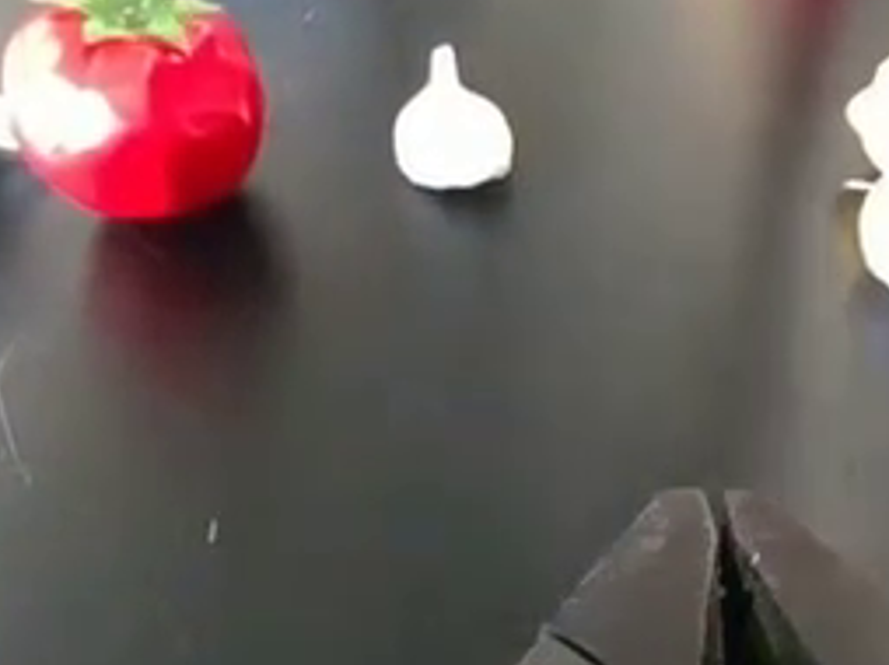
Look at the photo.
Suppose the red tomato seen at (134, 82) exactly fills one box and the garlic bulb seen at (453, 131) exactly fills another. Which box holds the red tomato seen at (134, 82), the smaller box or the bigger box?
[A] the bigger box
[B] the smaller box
A
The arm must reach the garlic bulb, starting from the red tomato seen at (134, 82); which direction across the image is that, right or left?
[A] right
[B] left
A
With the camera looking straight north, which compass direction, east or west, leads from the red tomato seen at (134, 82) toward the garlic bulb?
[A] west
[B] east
B
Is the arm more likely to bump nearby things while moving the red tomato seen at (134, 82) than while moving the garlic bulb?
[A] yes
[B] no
A
